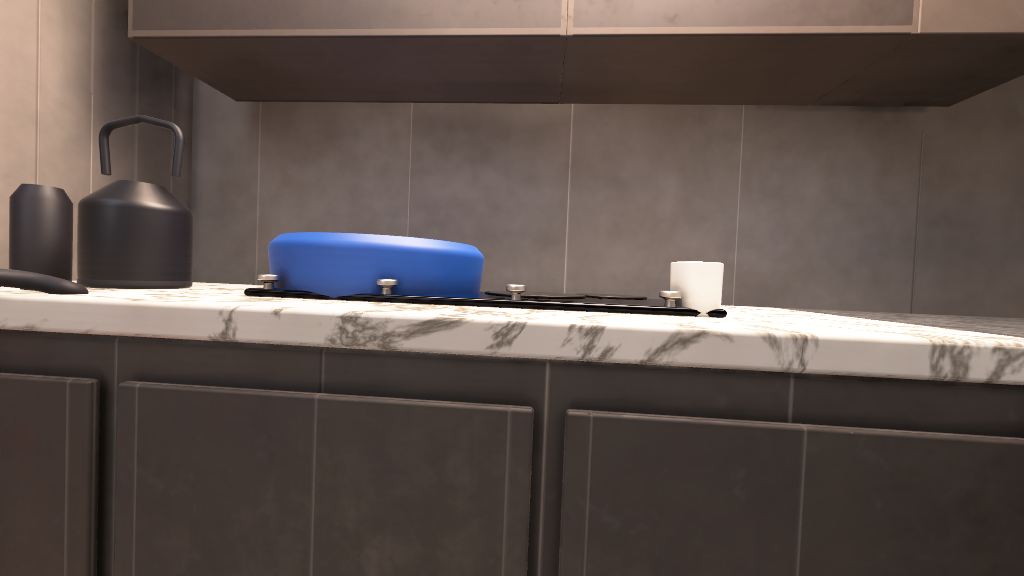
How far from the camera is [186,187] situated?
5.044 ft

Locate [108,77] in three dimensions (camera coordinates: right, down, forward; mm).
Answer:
(-1278, -667, 1250)

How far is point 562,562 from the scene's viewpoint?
19.27 inches

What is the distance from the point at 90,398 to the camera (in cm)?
53.6

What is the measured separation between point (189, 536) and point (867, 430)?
0.865 meters

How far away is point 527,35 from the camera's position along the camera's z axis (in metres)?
1.005

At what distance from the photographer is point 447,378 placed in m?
0.517

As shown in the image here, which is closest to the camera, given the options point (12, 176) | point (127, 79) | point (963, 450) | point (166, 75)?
point (963, 450)

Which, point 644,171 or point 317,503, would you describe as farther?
point 644,171

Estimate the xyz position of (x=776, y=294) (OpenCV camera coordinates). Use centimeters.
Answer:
(94.0, 2.3, 140.2)

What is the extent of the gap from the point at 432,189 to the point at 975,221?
1.895 m

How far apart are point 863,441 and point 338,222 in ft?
5.145

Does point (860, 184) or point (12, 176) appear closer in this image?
point (12, 176)

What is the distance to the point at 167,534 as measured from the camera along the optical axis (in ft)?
1.731

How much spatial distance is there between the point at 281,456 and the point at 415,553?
0.701 ft

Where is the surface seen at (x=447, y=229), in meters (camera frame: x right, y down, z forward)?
(-0.243, -0.220, 1.485)

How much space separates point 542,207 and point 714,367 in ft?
3.471

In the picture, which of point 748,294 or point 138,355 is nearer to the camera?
point 138,355

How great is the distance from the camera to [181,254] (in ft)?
2.785

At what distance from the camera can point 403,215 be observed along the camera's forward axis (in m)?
1.497

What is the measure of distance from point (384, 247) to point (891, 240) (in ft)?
5.534

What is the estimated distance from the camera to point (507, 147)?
1462 millimetres

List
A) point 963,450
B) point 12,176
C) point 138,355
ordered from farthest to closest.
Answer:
point 12,176
point 138,355
point 963,450
